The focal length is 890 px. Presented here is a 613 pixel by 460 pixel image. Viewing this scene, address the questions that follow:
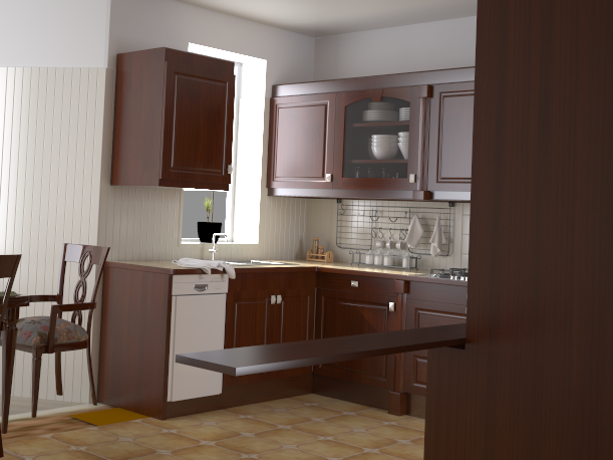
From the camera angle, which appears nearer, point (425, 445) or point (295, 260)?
point (425, 445)

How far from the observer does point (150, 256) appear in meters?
5.41

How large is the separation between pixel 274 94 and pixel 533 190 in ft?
12.6

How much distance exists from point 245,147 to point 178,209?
0.89m

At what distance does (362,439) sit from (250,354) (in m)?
2.69

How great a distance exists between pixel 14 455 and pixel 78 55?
2336mm

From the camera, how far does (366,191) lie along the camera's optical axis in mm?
5642

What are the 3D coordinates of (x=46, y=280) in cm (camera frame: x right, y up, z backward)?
(-152, -30, -513)

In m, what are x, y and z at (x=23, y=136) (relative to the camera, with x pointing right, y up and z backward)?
(-1.68, 0.56, -5.14)

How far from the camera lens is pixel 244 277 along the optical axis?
5207 mm

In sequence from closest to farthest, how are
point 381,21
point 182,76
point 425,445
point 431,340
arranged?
point 431,340, point 425,445, point 182,76, point 381,21

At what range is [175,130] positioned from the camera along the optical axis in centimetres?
491

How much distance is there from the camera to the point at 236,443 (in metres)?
4.41

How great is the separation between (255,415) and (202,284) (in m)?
0.79

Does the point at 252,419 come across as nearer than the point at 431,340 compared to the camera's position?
No

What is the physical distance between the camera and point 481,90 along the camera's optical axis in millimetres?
2612

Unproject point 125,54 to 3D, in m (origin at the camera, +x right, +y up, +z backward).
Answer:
(-1.05, 1.02, -5.07)

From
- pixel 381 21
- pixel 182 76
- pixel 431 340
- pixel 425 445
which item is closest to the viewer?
pixel 431 340

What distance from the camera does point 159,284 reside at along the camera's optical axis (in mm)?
4807

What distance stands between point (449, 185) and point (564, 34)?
9.20 feet

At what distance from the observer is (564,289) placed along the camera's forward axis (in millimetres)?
2450

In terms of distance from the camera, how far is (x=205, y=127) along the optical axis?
16.7 ft

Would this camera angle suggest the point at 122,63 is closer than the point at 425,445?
No
